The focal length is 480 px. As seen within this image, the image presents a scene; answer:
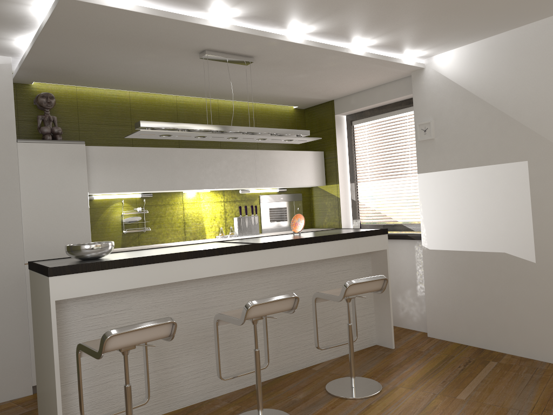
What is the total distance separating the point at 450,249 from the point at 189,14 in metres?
3.11

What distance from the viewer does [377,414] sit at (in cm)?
314

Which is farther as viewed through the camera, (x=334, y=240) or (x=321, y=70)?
(x=321, y=70)

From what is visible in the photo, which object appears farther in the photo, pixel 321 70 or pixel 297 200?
pixel 297 200

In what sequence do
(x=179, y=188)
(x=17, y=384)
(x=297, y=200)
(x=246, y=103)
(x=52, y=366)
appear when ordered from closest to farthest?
(x=52, y=366)
(x=17, y=384)
(x=179, y=188)
(x=246, y=103)
(x=297, y=200)

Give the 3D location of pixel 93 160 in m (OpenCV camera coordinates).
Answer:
(-1.68, -0.43, 4.38)

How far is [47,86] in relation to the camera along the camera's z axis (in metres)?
4.48

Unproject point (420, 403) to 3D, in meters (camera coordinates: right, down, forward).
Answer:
(0.98, 1.34, 3.27)

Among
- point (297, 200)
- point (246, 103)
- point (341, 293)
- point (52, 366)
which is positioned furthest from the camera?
point (297, 200)

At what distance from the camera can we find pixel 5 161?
3846 mm

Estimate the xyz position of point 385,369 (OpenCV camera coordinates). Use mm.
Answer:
(903, 1343, 3976)

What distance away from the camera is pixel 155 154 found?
15.5ft

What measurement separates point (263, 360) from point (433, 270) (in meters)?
1.96

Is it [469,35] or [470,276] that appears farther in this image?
[470,276]

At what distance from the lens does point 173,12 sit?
127 inches

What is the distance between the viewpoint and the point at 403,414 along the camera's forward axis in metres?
3.13

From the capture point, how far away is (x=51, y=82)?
4382 millimetres

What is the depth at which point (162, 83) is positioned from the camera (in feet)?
15.3

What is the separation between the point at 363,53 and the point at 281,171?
1.88m

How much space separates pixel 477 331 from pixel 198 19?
3563 millimetres

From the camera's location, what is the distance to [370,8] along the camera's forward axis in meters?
3.37

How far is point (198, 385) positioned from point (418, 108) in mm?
3280

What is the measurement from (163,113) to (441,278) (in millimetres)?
3331
